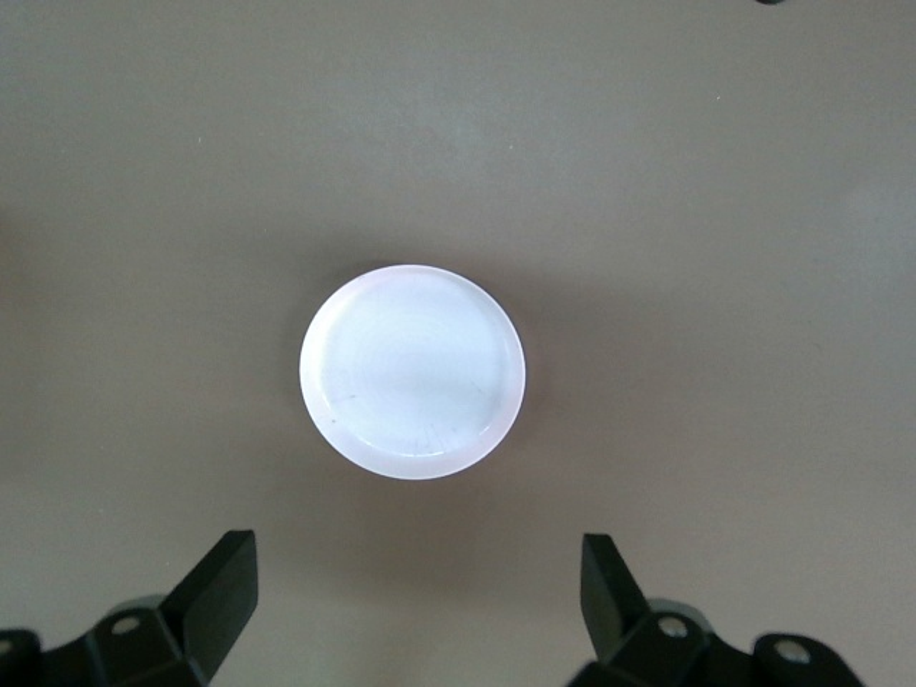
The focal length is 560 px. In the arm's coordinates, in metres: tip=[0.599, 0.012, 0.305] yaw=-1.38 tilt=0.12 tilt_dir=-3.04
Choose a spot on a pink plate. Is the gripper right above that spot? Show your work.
Pink plate: at (414, 374)
Where the gripper would land: (448, 332)
Offset right in the picture ≈ -0.030 m
Offset up in the picture ≈ -0.036 m
Picture right, in the arm's axes = (cos(yaw), sin(yaw)) = (cos(-1.38), sin(-1.38)) = (0.190, -0.982)
Picture up, in the arm's axes = (-sin(yaw), cos(yaw)) = (0.982, 0.190)
Move = offset right × picture right + offset up × picture up = -0.030 × (0.190, -0.982) + (-0.036) × (0.982, 0.190) = (-0.041, 0.023) m
New position = tip + move = (0.599, 0.012) + (-0.041, 0.023) = (0.558, 0.035) m
Distance to move = √((-0.041)² + 0.023²) = 0.047 m
Lined up (within 0.02 m)? 0.047 ≥ 0.02, so no
